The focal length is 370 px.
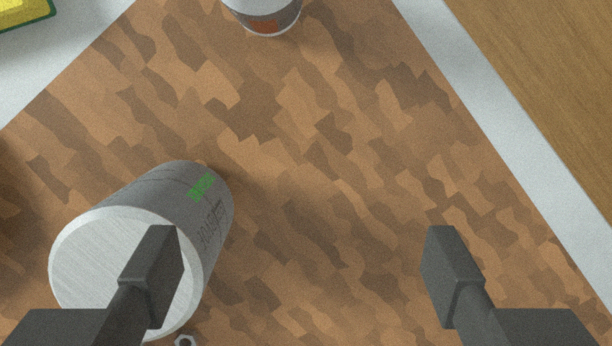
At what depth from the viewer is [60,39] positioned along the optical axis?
0.251m

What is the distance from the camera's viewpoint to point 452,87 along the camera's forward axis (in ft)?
0.883

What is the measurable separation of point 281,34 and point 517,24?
3.730ft

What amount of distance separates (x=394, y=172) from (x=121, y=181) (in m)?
0.206

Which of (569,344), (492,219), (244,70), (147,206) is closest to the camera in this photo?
(569,344)

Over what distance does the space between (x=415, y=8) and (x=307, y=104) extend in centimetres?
10.0

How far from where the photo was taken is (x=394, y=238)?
296 mm

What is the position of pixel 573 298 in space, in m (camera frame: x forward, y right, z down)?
(0.317, 0.230, 0.108)

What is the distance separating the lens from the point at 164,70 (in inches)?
10.16

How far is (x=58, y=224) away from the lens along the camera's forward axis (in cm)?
28.2

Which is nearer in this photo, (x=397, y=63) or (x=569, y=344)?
(x=569, y=344)

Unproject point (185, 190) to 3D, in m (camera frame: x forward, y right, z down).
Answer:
(0.214, -0.070, 0.010)

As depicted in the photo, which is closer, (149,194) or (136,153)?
(149,194)

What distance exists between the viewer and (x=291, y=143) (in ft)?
0.900

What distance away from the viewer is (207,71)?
10.21 inches

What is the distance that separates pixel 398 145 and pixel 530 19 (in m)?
1.124

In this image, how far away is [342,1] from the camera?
25.2cm
